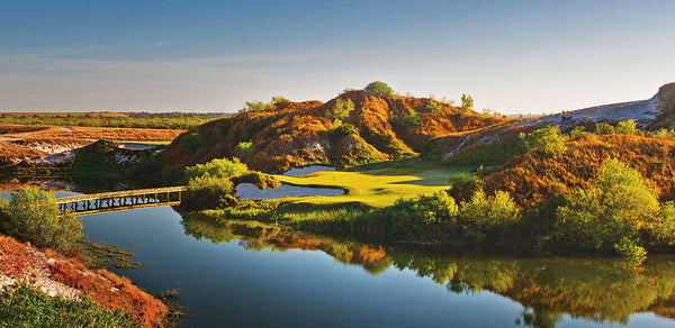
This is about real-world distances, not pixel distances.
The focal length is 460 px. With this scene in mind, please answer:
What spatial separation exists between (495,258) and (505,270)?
5.79ft

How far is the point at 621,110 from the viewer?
5412 centimetres

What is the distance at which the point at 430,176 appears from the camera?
1882 inches

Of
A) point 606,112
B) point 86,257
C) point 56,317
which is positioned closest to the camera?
point 56,317

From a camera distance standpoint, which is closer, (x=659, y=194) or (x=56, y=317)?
(x=56, y=317)

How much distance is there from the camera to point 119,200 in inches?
1519

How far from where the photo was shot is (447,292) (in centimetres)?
2094

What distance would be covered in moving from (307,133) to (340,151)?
540 centimetres

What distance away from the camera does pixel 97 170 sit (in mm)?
76688

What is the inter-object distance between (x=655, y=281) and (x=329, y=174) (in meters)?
33.6

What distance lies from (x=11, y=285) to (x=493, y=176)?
2644cm

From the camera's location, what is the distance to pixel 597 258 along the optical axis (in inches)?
994

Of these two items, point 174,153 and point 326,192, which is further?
point 174,153

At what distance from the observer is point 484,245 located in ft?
91.0

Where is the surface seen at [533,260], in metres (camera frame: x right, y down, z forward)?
(10.71, 5.25, 25.05)

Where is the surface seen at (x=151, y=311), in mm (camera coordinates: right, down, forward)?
(-6976, 5543, 17203)

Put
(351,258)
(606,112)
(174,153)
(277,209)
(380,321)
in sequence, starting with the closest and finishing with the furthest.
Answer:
1. (380,321)
2. (351,258)
3. (277,209)
4. (606,112)
5. (174,153)

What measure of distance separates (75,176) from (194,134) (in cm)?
1850

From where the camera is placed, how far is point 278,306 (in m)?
19.0

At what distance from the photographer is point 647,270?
23.4m

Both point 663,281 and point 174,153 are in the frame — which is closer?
point 663,281

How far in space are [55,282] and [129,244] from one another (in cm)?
1152

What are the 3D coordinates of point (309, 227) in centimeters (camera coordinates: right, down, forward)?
(-193, 446, 3222)
